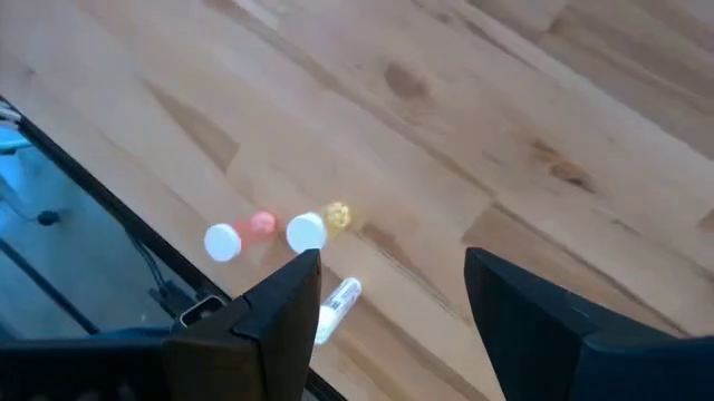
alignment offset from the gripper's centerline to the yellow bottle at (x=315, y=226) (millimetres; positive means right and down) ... -42, 40
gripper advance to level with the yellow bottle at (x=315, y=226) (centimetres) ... 11.4
